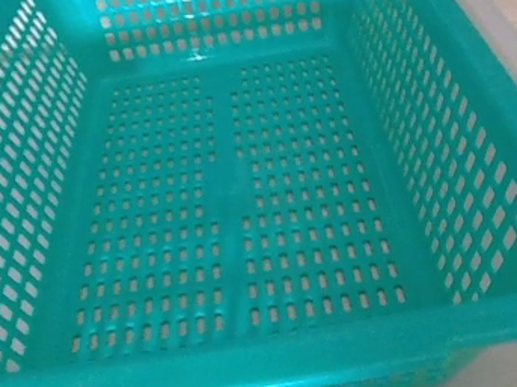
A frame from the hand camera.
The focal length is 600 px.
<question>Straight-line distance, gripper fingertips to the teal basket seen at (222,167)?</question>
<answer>approx 27.9 cm</answer>
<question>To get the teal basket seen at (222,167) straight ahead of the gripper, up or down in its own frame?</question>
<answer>down</answer>
